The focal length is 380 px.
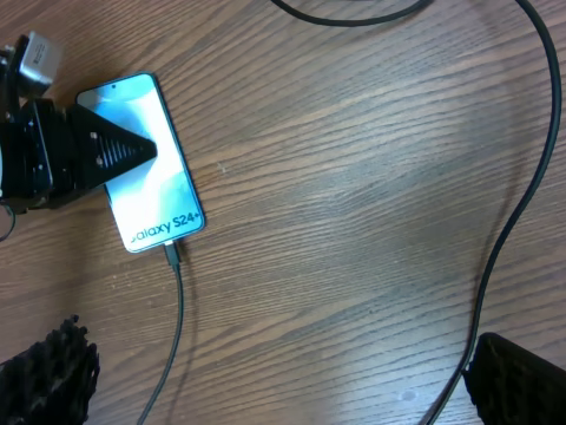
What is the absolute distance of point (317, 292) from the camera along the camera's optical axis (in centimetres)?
34.3

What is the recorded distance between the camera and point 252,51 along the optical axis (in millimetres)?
337

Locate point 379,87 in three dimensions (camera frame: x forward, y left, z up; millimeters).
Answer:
(309, -78, 101)

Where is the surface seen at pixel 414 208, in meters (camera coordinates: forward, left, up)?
(0.311, -0.108, 0.003)

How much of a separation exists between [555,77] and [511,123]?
1.60 inches

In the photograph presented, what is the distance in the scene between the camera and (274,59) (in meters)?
0.332

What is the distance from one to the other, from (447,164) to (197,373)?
1.014 feet

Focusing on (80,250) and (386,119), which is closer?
(386,119)

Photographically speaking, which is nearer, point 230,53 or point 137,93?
point 230,53

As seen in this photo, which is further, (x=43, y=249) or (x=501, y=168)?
(x=43, y=249)

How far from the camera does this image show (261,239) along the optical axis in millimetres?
353

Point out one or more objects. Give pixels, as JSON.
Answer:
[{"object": "long thin black charger cable", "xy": [181, 300]}]

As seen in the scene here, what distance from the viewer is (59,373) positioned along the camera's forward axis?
0.078 m

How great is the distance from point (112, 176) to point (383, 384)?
29.3 cm

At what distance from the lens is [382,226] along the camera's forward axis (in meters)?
0.320

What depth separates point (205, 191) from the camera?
0.364 meters

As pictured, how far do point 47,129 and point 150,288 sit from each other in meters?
0.187

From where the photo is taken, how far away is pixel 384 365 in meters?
0.332
